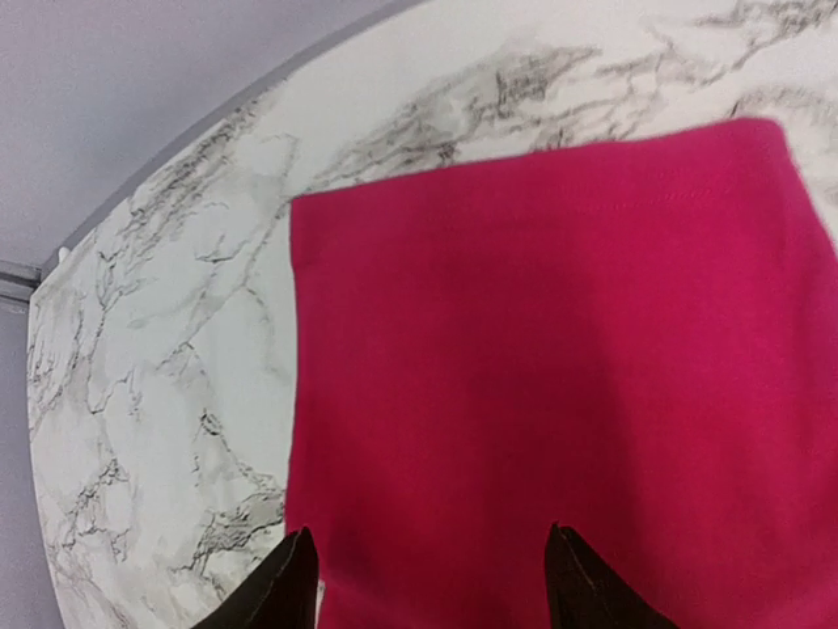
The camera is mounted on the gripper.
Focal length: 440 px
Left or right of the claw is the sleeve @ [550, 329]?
Right.
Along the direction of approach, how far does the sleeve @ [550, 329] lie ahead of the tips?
1.7 in.
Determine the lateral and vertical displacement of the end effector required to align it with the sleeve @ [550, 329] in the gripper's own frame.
1.3 in to the right, 1.5 in up.
